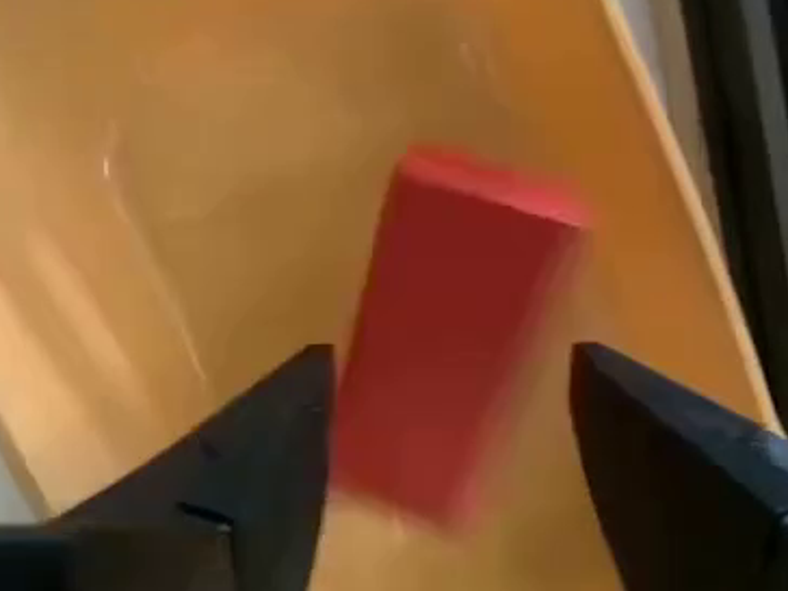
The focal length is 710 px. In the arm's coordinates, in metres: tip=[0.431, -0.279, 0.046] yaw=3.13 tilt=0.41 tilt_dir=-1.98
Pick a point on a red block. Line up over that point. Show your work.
Red block: pixel (460, 299)
Where the gripper would land: (458, 372)
Offset right in the picture ≈ 0.000 m
Offset up in the picture ≈ 0.012 m
Picture right, in the arm's axes = (cos(yaw), sin(yaw)) = (cos(3.13), sin(3.13)) = (-1.000, 0.012)
Picture up, in the arm's axes = (-sin(yaw), cos(yaw)) = (-0.012, -1.000)
Move = offset right × picture right + offset up × picture up = 0.000 × (-1.000, 0.012) + 0.012 × (-0.012, -1.000) = (0.000, -0.012) m
New position = tip + move = (0.431, -0.279) + (0.000, -0.012) = (0.431, -0.291) m
Distance to move = √(0.000² + (-0.012)²) = 0.012 m
Already lined up (within 0.02 m)? 0.012 < 0.02, so yes
